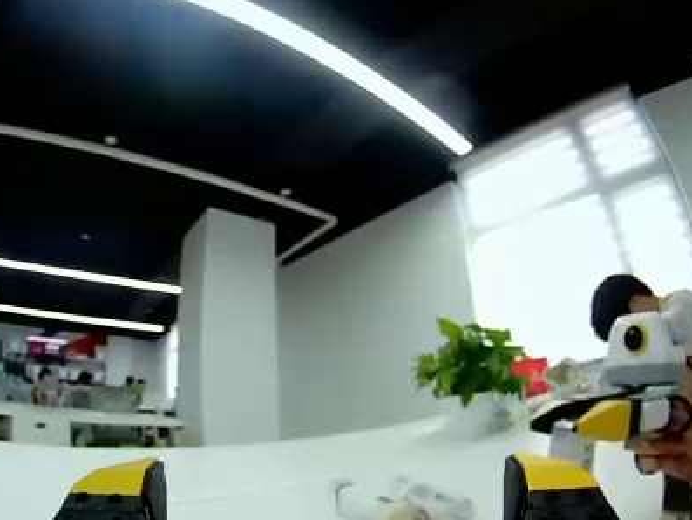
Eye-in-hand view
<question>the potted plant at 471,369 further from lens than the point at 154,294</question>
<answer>no</answer>
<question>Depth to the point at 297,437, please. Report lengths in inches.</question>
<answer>143.9 in</answer>
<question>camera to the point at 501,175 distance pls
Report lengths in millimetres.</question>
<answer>2696 mm</answer>
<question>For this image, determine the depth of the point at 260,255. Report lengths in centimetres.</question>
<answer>335.3 cm</answer>
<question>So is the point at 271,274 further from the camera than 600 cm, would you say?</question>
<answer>no</answer>
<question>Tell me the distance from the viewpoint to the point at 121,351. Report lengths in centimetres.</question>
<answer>496.8 cm</answer>
